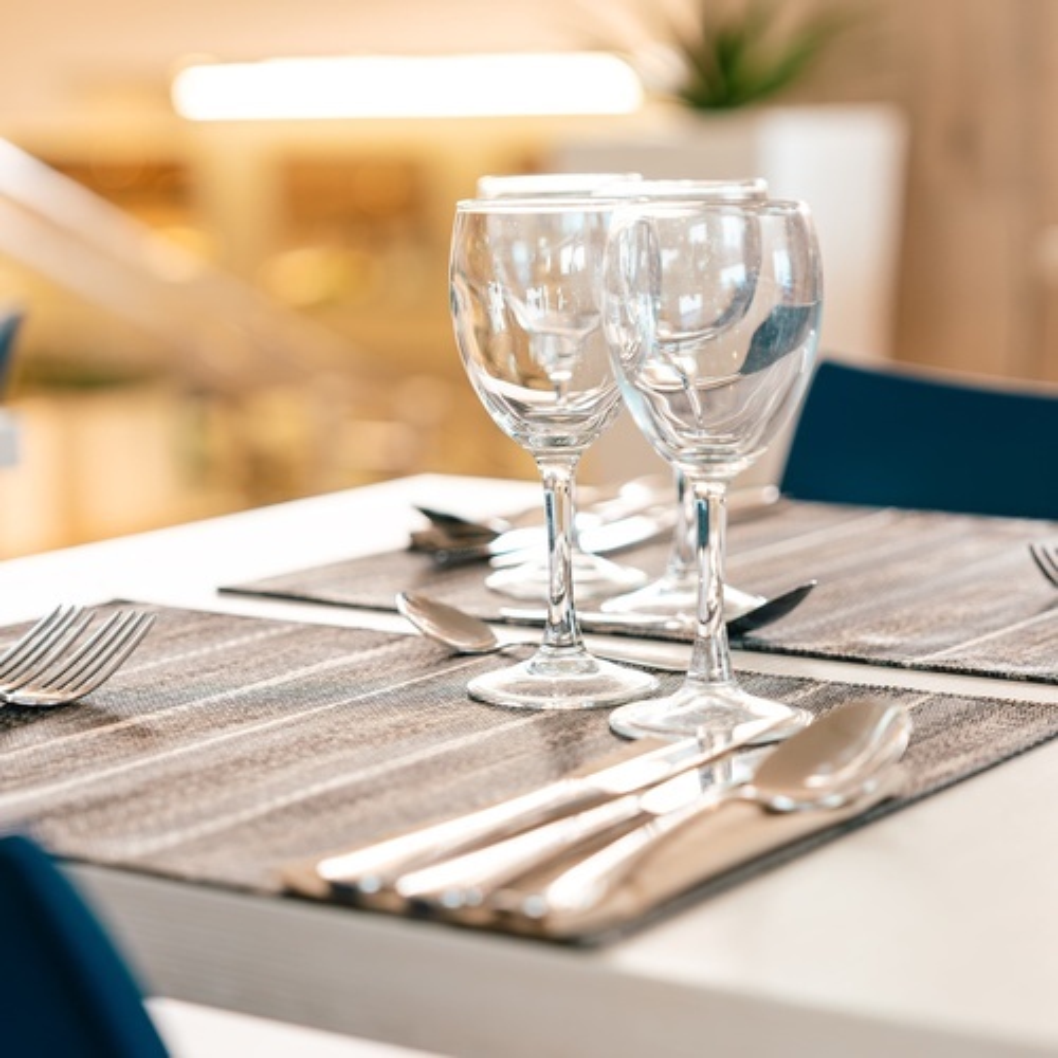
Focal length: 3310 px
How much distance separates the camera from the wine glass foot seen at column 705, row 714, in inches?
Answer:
About 44.1 inches
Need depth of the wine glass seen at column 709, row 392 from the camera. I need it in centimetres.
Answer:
About 108.7 centimetres
